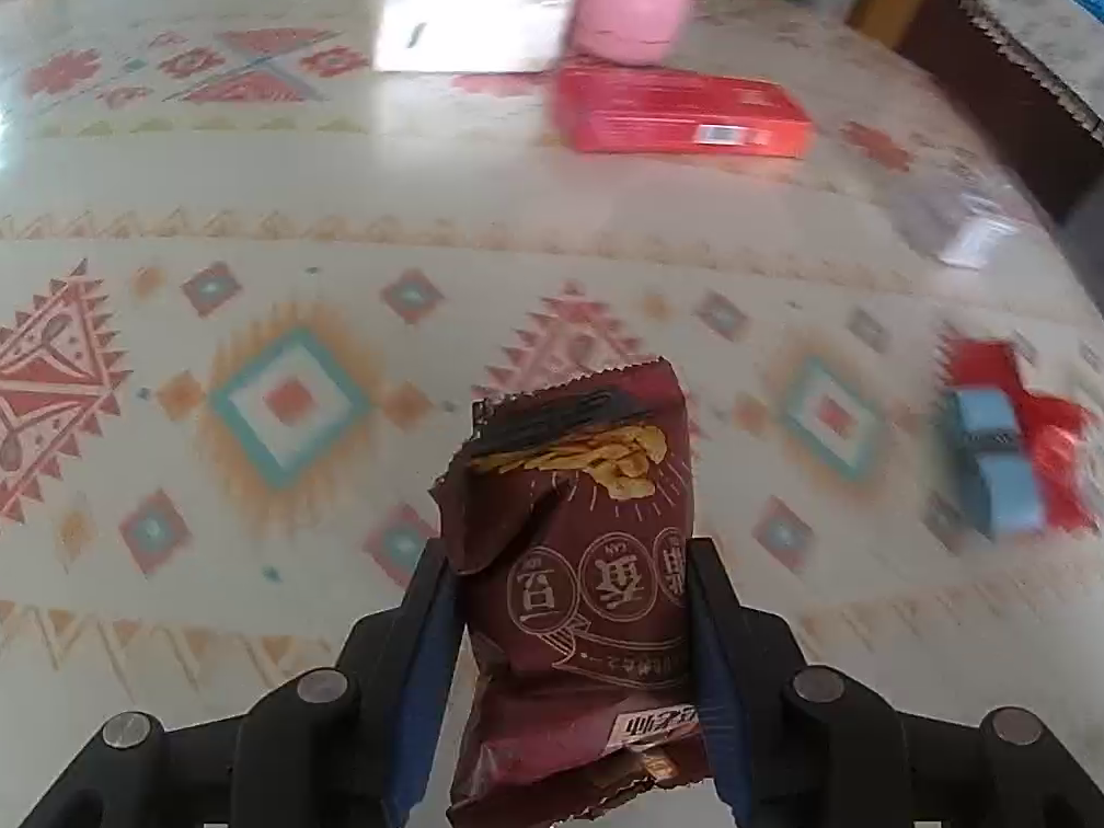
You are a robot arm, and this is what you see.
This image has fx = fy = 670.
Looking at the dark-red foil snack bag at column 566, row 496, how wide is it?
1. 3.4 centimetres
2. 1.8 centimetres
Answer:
1.
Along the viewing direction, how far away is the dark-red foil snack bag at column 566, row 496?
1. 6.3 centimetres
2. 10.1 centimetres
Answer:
2.
